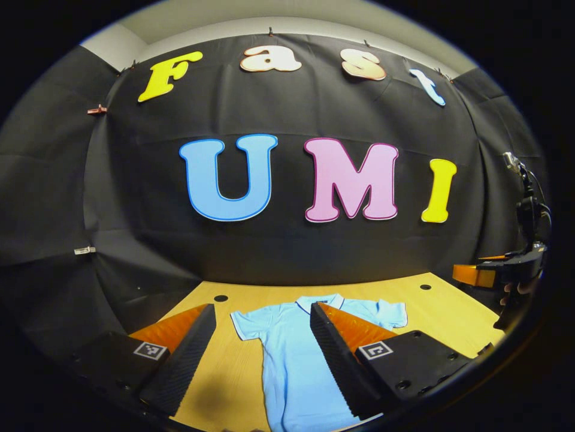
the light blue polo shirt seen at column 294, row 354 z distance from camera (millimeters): 341
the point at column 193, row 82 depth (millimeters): 524
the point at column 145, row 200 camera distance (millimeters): 581
